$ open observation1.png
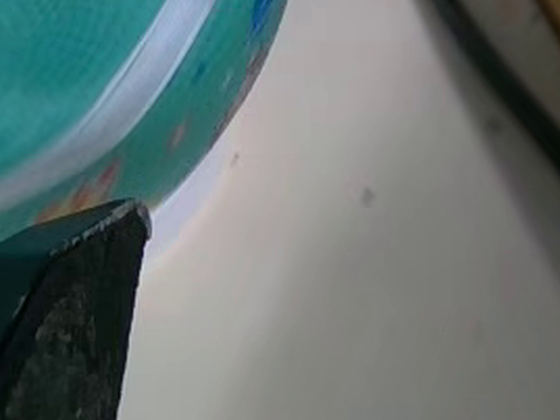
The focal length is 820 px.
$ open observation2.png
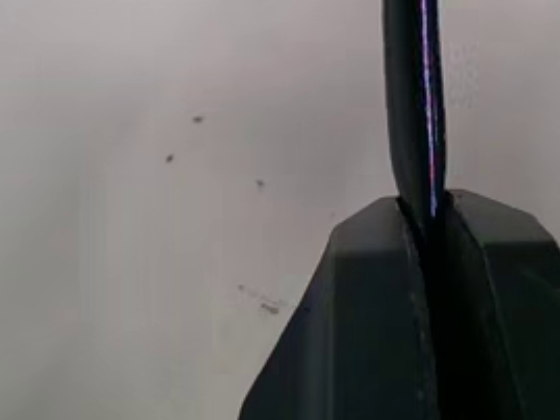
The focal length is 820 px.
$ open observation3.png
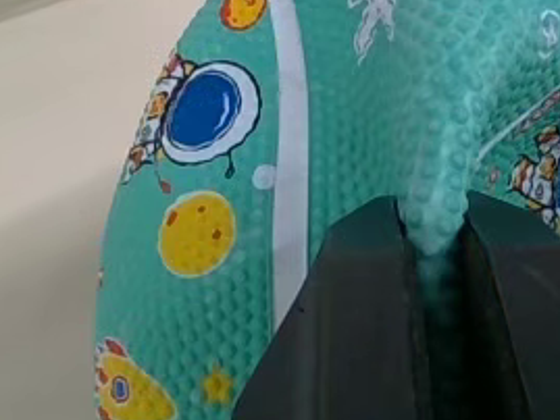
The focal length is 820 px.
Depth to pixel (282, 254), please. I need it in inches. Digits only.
4.4

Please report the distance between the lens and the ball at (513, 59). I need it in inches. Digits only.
3.9

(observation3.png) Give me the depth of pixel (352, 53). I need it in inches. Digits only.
4.5

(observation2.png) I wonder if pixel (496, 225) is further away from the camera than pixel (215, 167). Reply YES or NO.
NO

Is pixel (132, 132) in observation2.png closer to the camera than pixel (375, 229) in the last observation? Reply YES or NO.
NO

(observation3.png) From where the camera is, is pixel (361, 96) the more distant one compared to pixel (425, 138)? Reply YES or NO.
YES

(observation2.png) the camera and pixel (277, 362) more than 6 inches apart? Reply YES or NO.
NO

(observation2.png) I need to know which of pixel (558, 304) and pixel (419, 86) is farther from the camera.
pixel (419, 86)

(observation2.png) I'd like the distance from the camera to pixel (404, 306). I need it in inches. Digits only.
2.7

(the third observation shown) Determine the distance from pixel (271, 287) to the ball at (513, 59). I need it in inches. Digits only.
1.7

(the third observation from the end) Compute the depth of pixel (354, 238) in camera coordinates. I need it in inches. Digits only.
7.5

